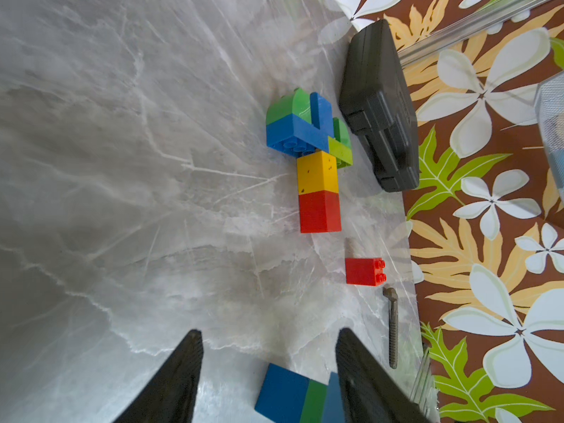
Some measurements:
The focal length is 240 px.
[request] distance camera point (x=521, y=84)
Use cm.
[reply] approximately 54.1 centimeters
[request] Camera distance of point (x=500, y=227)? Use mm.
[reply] approximately 569 millimeters
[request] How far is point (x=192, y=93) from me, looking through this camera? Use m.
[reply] approximately 0.165 meters
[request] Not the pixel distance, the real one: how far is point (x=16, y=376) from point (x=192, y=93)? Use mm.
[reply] approximately 164 millimeters
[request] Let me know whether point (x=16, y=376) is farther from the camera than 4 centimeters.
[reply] yep
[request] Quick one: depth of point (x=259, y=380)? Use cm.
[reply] approximately 18.6 centimeters
